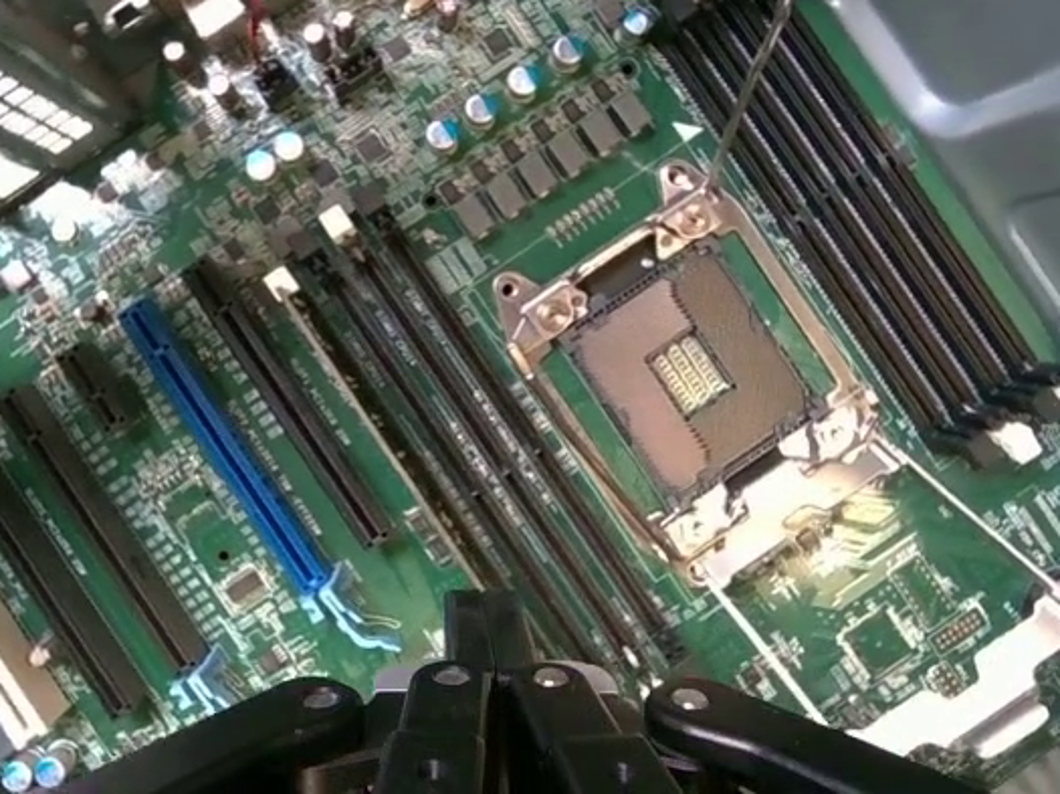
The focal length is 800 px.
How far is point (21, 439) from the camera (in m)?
0.211
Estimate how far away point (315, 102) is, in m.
0.223
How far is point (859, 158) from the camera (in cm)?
22.1
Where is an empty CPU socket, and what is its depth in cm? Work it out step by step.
Location: (699, 378)
Opposite edges: (632, 285), (749, 464)
Apparent span = sqrt((749 - 632)**2 + (464 - 285)**2) = 214 px
Real span ~ 5.9 cm
Distance from the camera = focal length * real span / apparent span = 800 * 5.9 / 214 = 22.1 cm
